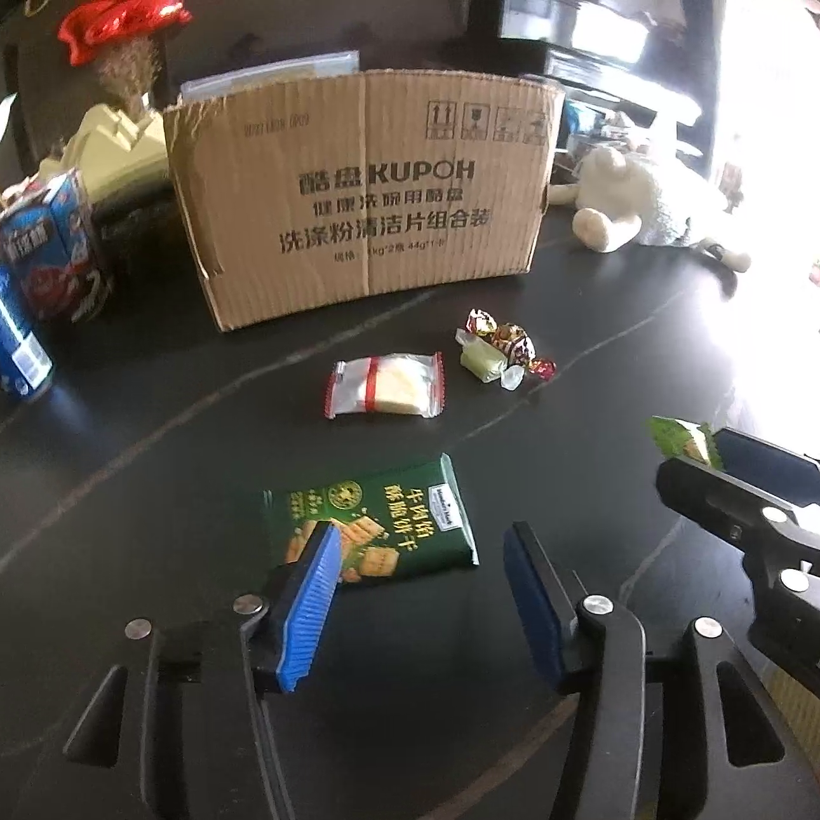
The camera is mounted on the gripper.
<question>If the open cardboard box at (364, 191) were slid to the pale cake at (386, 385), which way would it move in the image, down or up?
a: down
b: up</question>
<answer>a</answer>
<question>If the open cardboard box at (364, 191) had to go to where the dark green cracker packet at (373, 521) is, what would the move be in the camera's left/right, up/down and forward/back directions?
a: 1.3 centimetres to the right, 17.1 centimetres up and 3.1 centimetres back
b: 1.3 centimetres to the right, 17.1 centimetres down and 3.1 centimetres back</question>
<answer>b</answer>
